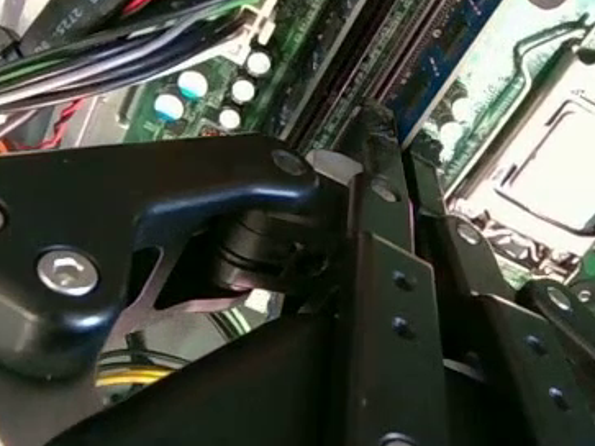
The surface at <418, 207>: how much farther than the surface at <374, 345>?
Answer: 5.3 cm.
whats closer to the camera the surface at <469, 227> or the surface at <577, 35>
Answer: The surface at <469, 227>.
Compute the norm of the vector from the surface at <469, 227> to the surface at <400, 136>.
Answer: 4.1 cm.
